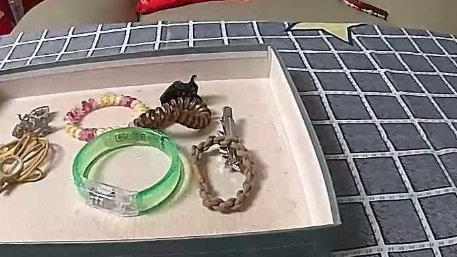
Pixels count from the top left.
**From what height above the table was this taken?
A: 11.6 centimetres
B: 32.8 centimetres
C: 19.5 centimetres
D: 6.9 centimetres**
C

